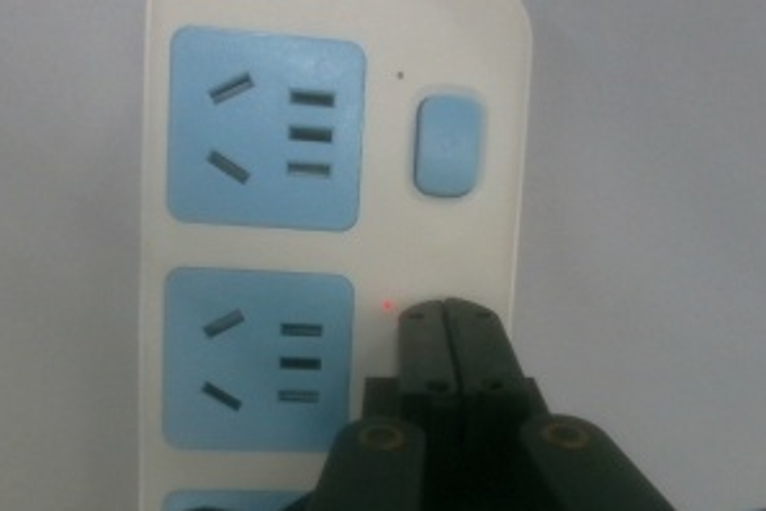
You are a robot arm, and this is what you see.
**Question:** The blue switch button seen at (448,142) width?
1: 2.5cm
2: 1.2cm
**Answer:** 2

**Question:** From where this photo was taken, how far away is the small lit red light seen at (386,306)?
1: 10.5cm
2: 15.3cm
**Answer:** 1

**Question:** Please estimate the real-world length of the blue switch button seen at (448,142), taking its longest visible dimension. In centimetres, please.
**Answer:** 1.8cm

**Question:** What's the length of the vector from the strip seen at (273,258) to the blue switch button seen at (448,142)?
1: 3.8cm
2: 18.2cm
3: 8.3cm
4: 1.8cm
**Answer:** 1

